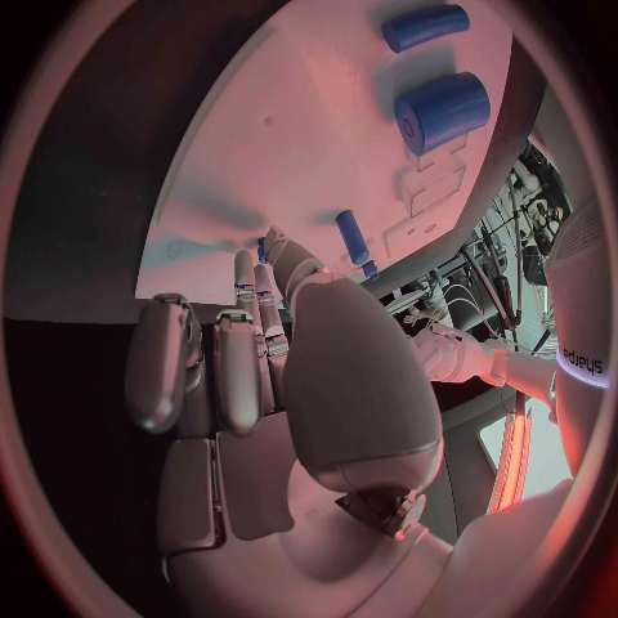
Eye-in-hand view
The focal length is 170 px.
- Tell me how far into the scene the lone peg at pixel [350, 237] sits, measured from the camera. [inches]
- 5 inches
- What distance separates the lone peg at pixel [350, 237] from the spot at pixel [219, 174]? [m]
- 0.10 metres
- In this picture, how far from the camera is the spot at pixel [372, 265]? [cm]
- 27 centimetres
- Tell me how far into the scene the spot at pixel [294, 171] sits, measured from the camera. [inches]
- 4 inches
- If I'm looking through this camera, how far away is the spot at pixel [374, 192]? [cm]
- 14 centimetres
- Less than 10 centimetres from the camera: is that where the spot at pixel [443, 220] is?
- no
